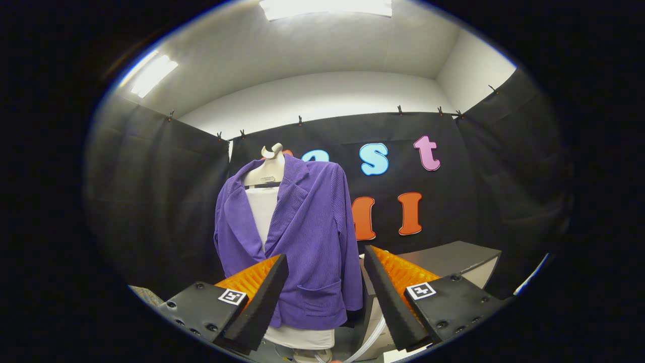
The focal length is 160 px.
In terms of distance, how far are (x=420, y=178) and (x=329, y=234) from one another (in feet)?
3.02

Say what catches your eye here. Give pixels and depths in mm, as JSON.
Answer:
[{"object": "mannequin", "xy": [267, 171], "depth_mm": 485}, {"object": "jacket", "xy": [307, 237], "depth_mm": 391}, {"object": "bench", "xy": [453, 257], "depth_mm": 474}]

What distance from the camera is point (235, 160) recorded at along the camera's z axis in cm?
132.9

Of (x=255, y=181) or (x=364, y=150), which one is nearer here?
(x=255, y=181)

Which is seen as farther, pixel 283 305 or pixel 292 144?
pixel 292 144

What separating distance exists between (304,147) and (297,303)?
1.13m

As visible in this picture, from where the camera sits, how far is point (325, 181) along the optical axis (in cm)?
43.4

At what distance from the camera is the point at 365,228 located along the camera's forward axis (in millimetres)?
1038

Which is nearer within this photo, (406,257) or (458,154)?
(406,257)

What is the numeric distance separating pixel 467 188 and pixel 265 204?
134.5 cm

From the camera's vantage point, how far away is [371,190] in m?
1.07

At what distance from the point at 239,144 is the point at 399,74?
101.15 inches

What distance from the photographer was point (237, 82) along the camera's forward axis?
1.90 m

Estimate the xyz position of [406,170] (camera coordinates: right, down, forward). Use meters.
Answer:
(0.551, -0.137, 1.038)

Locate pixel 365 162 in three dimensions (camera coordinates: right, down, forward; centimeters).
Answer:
(26.2, -20.4, 110.0)

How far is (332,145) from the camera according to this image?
1.17 meters

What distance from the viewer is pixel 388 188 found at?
41.23 inches

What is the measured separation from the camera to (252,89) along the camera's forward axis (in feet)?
6.84
